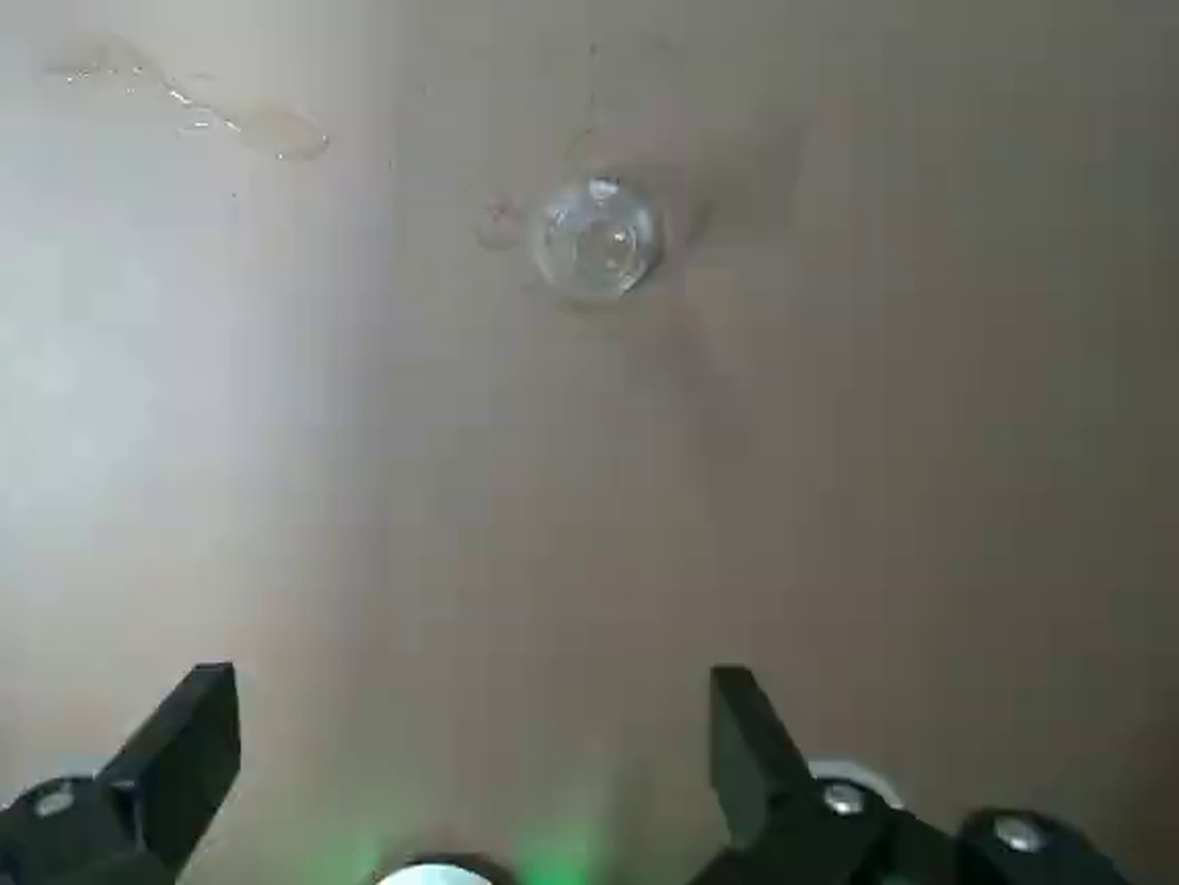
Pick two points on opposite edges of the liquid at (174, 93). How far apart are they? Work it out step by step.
Real span ≈ 19.0 cm
Endpoints: (71, 51), (320, 154)
Span in pixels = √((320 - 71)² + (154 - 51)²) = 269 px
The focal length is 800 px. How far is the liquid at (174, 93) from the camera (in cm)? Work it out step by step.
Depth = focal length × real span / span in pixels = 800 × 19.0 / 269 = 56.5 cm
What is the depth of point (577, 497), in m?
0.62
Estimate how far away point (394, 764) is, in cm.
67.7
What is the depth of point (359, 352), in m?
0.60
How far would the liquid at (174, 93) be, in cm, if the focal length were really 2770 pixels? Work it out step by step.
Depth = focal length × real span / span in pixels = 2770 × 19.0 / 269 = 195.7 cm
